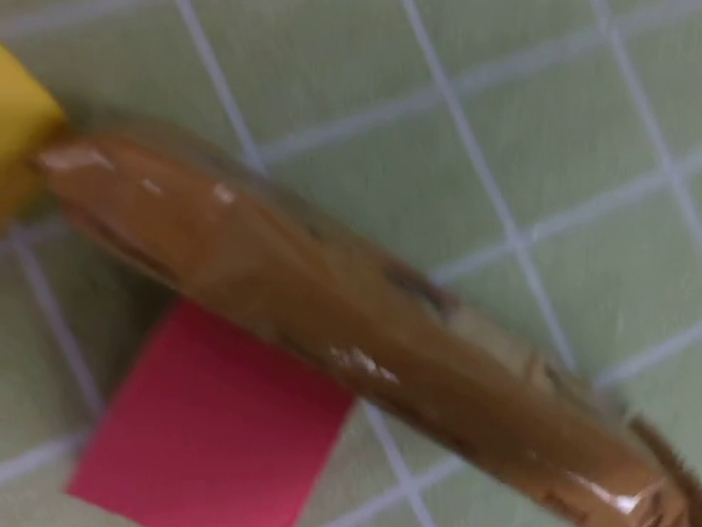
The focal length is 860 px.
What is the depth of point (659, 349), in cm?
21.3
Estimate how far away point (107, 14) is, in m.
0.178
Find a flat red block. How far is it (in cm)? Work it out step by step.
Pixel: (214, 433)
Opposite edges: (119, 392), (311, 488)
Size in the image = √((311 - 119)² + (488 - 392)²) = 215 px
True size ≈ 3.4 cm
Depth = focal length × true size / size in the image = 860 × 3.4 / 215 = 13.6 cm
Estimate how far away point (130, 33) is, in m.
0.179
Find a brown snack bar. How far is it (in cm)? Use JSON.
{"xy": [370, 341], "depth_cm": 13.6}
